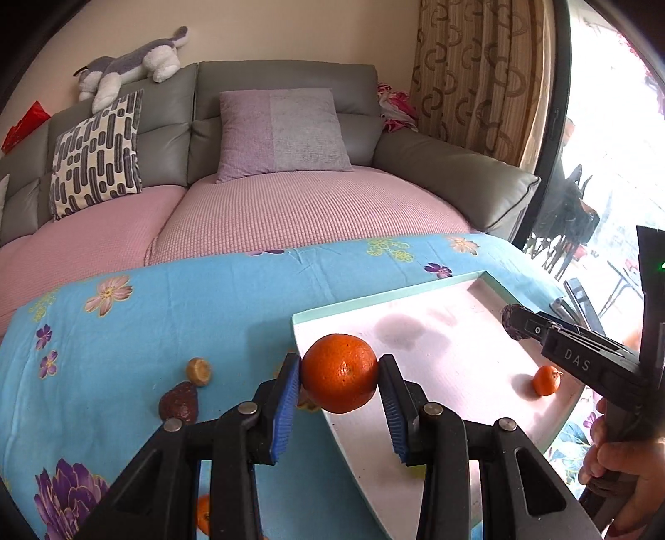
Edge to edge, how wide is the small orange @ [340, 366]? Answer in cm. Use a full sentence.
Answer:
The width across the small orange @ [340, 366] works out to 3.6 centimetres.
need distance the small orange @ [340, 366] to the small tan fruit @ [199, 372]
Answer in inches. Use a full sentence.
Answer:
The real-world distance between the small orange @ [340, 366] and the small tan fruit @ [199, 372] is approximately 6.0 inches.
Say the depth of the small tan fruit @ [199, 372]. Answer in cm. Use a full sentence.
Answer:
The small tan fruit @ [199, 372] sits 19.1 centimetres from the camera.
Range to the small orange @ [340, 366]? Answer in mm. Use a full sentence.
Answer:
In this image, the depth of the small orange @ [340, 366] is roughly 109 millimetres.
